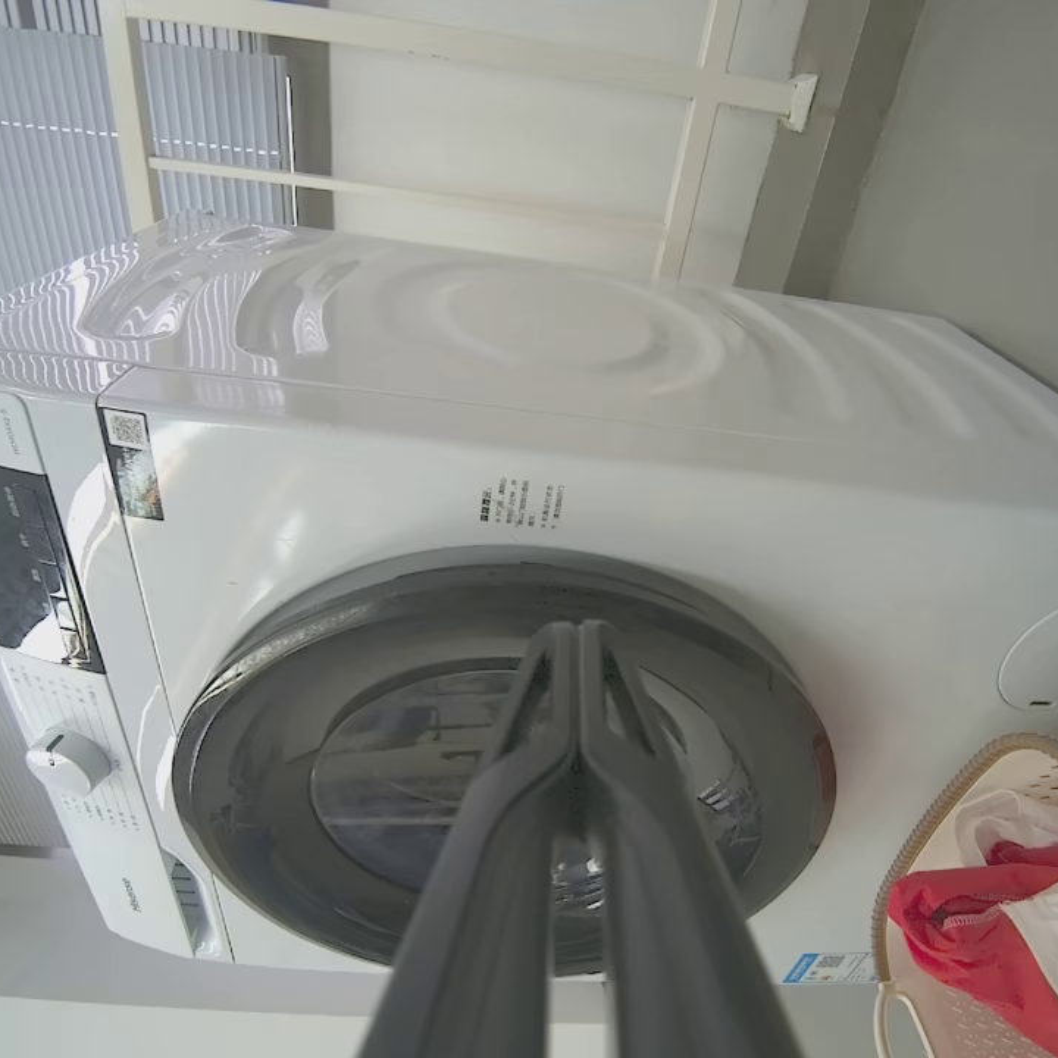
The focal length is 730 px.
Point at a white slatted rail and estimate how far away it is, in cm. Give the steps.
Pixel: (703, 83)
Edges: (119, 138), (710, 138)
Span in pixels = 710 - 119 = 591 px
Actual span ~ 87.1 cm
Distance from the camera = focal length * actual span / span in pixels = 730 * 87.1 / 591 = 107.6 cm
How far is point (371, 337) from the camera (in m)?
0.516
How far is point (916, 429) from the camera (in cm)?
49.3
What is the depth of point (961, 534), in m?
0.436
